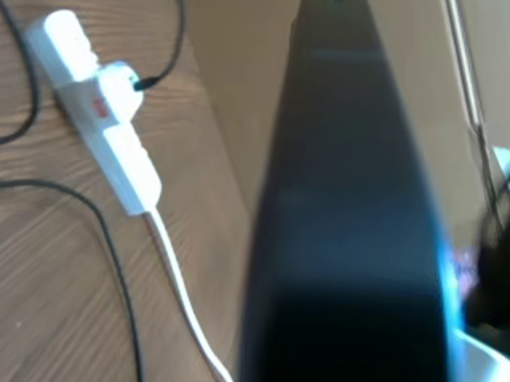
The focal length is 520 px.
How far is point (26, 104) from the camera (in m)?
0.42
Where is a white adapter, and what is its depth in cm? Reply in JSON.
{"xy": [98, 96], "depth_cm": 45.5}
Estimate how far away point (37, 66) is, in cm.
44.8
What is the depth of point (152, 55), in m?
0.71
